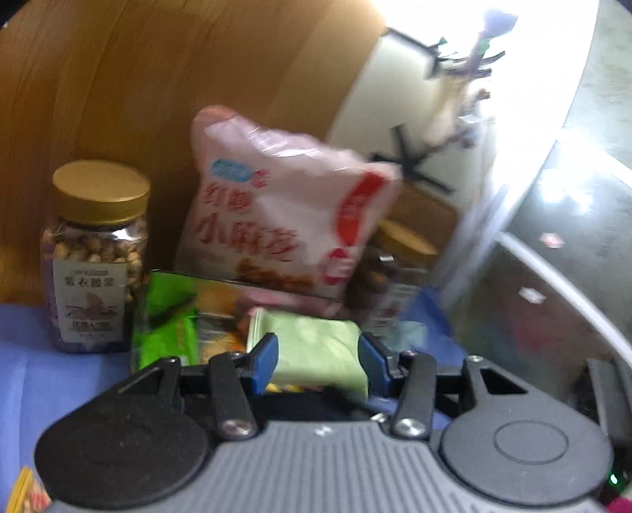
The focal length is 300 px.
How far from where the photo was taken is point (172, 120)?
0.710ft

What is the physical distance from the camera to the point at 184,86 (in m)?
0.201

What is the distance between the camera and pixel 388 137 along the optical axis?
1.169ft

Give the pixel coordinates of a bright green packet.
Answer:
(166,320)

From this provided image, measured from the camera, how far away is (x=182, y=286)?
243 mm

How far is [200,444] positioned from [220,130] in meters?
0.240

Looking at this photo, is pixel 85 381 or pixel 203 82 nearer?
pixel 85 381

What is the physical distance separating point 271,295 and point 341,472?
24.6 centimetres

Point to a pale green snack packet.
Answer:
(316, 347)

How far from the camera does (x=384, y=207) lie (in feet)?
1.130

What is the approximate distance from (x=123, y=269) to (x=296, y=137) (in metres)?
0.199

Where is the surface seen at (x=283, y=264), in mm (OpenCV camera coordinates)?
(-39, -7, 283)

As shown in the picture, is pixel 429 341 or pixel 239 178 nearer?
pixel 239 178

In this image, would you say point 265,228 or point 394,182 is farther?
point 394,182

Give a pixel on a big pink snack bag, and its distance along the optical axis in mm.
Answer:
[277,205], 258 mm

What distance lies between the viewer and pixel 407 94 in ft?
1.070

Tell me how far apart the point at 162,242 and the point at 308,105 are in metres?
0.210

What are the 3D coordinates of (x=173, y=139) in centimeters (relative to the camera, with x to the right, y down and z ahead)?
(-14.0, -12.2, 22.8)

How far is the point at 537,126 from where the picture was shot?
442 mm

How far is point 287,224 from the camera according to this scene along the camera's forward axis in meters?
0.269
